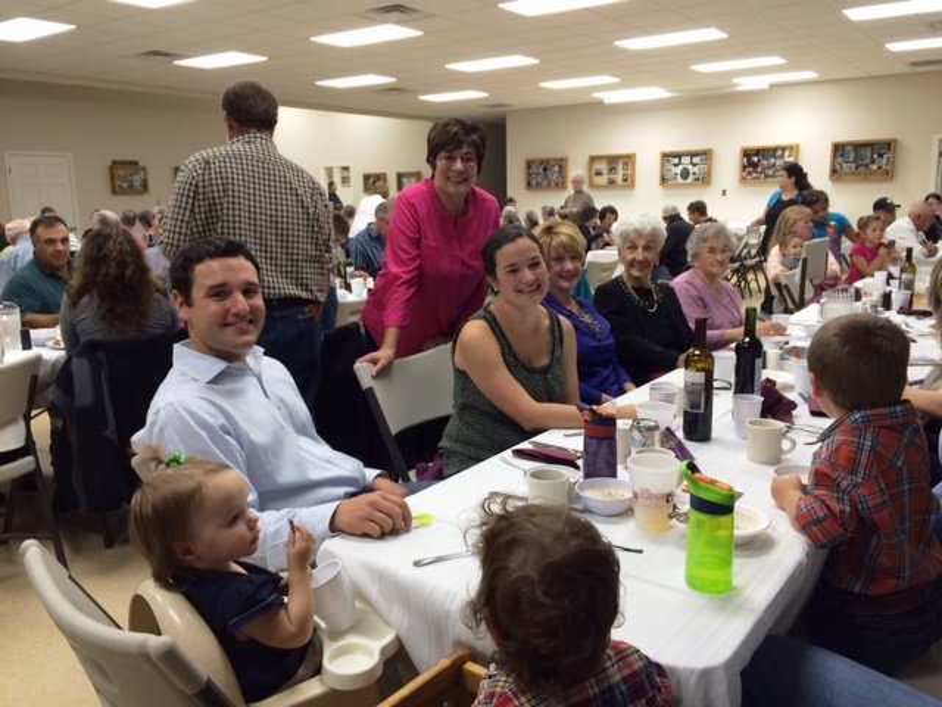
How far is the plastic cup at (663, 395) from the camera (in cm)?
214.6
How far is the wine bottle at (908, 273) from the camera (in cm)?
414.5
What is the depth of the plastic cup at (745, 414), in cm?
195.1
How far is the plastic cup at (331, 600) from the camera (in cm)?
129.0
